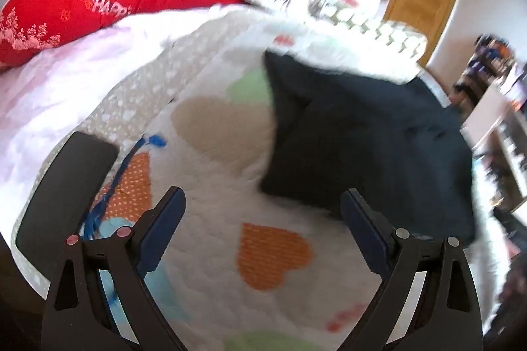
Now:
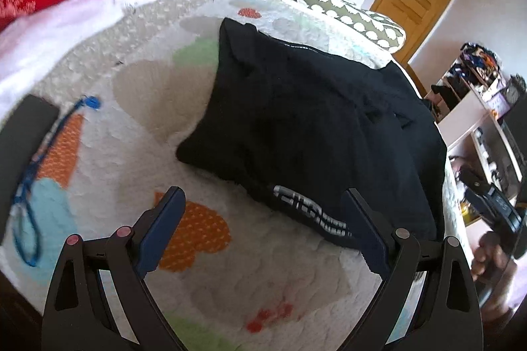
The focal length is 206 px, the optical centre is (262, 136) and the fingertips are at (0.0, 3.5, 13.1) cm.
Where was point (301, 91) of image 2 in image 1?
[351, 116]
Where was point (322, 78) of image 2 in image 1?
[365, 101]
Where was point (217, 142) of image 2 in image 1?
[291, 172]
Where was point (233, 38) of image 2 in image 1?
[280, 69]
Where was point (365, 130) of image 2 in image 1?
[406, 146]
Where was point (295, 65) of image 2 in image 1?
[340, 91]
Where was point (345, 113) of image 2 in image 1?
[389, 133]
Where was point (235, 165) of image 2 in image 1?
[310, 190]
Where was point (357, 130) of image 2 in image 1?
[401, 147]
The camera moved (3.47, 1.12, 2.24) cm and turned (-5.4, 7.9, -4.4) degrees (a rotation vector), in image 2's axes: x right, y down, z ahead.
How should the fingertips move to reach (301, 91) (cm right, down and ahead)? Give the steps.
Same point in image 1: (351, 116)
Lens distortion: too large to triangulate
Estimated depth ≈ 22.3 cm
Right of the camera ≈ 4.3 cm
Down from the camera ≈ -5.1 cm
Offset = (right, down, depth) - fingertips = (4.3, -5.1, 22.3) - (0.0, 3.5, 13.1) = (4.3, -8.6, 9.2) cm
Would closing now pinch that exact spot? no
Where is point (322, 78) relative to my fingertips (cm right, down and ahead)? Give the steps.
Same point in image 1: (365, 101)
Lens distortion: too large to triangulate
Estimated depth ≈ 25.4 cm
Right of the camera ≈ 7.8 cm
Down from the camera ≈ -7.6 cm
Offset = (right, down, depth) - fingertips = (7.8, -7.6, 25.4) - (0.0, 3.5, 13.1) = (7.8, -11.1, 12.3) cm
Would closing now pinch that exact spot? no
